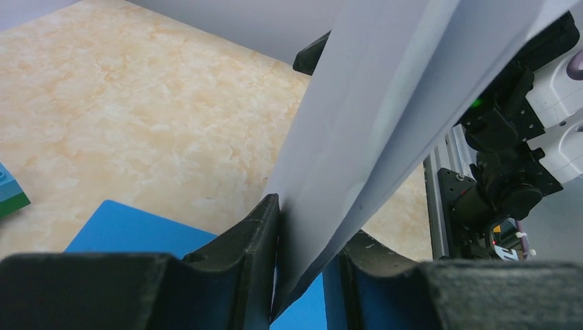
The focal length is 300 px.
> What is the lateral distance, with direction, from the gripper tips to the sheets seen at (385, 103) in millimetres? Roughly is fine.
right: 22
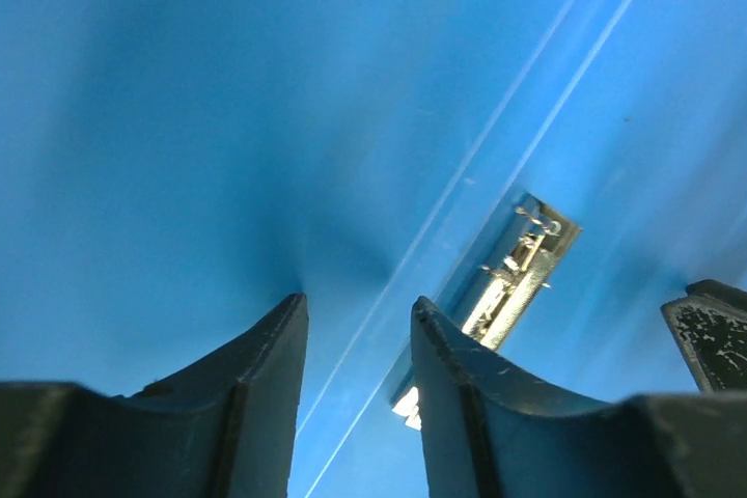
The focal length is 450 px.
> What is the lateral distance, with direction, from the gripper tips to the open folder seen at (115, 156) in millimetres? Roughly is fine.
left: 61
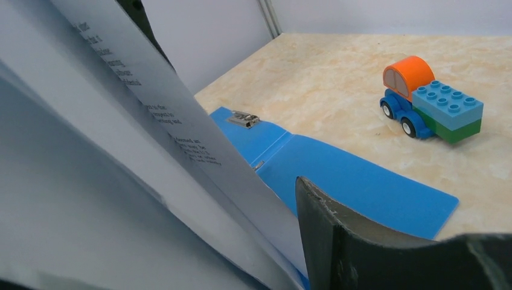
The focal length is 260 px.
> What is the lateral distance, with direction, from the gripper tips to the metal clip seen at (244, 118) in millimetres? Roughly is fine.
left: 19
